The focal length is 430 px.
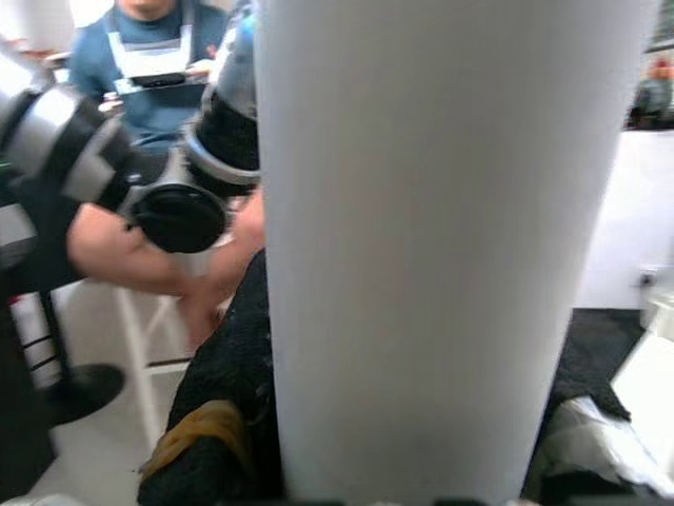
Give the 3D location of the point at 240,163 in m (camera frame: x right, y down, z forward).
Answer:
(-0.063, -0.054, 0.280)

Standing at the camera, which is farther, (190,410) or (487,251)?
(190,410)

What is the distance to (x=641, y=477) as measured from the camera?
2.38 inches

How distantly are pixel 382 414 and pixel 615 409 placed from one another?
0.131 ft

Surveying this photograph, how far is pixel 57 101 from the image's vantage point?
0.842ft

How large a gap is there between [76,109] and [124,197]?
0.195 ft

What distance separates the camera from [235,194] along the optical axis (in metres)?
0.301

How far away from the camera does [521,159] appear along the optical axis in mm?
42

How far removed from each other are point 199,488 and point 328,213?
4.5 centimetres

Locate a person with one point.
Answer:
[157,63]

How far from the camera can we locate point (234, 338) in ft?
0.218

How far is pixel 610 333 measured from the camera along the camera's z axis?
427mm

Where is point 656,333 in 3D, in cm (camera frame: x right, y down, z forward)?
(28.8, 7.8, 38.2)

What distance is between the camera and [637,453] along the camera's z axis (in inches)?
2.48

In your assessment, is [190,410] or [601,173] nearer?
[601,173]

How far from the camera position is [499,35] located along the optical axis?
0.037 metres

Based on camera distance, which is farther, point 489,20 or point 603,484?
point 603,484

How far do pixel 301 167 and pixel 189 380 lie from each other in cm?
4.0
